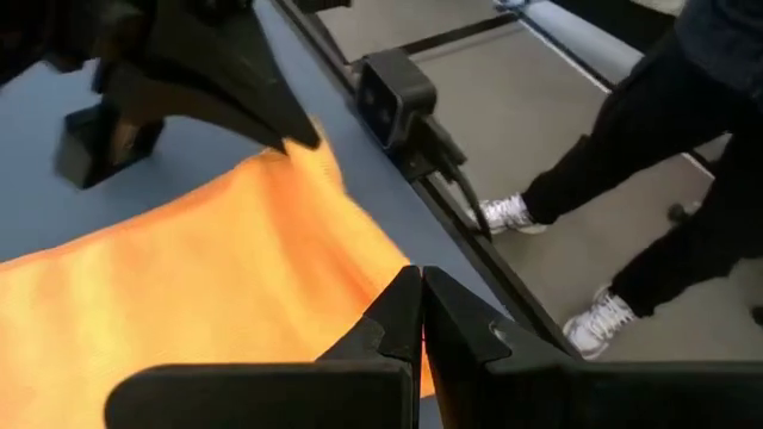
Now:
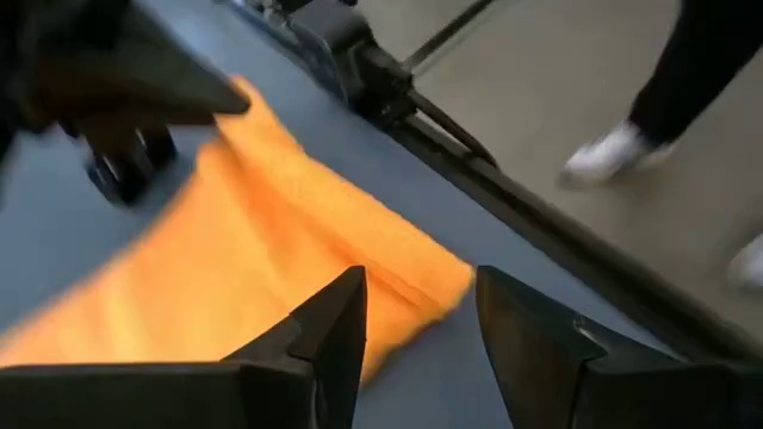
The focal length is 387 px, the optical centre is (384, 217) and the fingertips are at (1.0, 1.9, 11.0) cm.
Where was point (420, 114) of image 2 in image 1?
[439, 175]
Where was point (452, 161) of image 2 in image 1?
[462, 231]
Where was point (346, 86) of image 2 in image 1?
[394, 136]
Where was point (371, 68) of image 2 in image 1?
[421, 130]
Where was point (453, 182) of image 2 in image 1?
[461, 250]
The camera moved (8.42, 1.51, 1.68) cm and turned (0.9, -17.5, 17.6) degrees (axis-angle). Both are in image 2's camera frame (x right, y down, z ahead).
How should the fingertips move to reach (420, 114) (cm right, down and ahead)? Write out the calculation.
Match in image 1: (439, 175)
Lens distortion: small
Corrected for the turn = (439, 175) rotated by (-0.9, 17.5, -17.6) degrees = (550, 142)
Shift in x = 550 - 420 = 130 px
Pixels from centre = 550 - 384 = 166 px
Depth = (focal length * move right - pixels from centre * move ahead) / shift = (387 * 8.42 - 166 * 1.68) / 130 = (3258.54 - 278.88) / 130 = 2979.66 / 130 = 22.9 cm
Right of the camera = (x - centre x) * depth / focal length = (420 - 384) * 22.9 / 387 = 2.1 cm
Down from the camera = (y - centre y) * depth / focal length = (114 - 217) * 22.9 / 387 = -6.1 cm
From the fingertips = (right, down, depth) - fingertips = (2.1, -6.1, 22.9) - (1.0, 1.9, 11.0) = (1.1, -8.0, 11.9) cm
Would closing now pinch that exact spot? no
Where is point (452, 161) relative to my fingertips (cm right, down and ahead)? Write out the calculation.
Match in image 1: (462, 231)
Lens distortion: small
Corrected for the turn = (462, 231) rotated by (-0.9, 17.5, -17.6) degrees = (597, 192)
Shift in x = 597 - 452 = 145 px
Pixels from centre = 597 - 384 = 213 px
Depth = (focal length * move right - pixels from centre * move ahead) / shift = (387 * 8.42 - 213 * 1.68) / 145 = (3258.54 - 357.84) / 145 = 2900.7 / 145 = 20.0 cm
Right of the camera = (x - centre x) * depth / focal length = (452 - 384) * 20.0 / 387 = 3.5 cm
Down from the camera = (y - centre y) * depth / focal length = (161 - 217) * 20.0 / 387 = -2.9 cm
From the fingertips = (right, down, depth) - fingertips = (3.5, -2.9, 20.0) - (1.0, 1.9, 11.0) = (2.5, -4.8, 9.0) cm
Would closing now pinch that exact spot? no
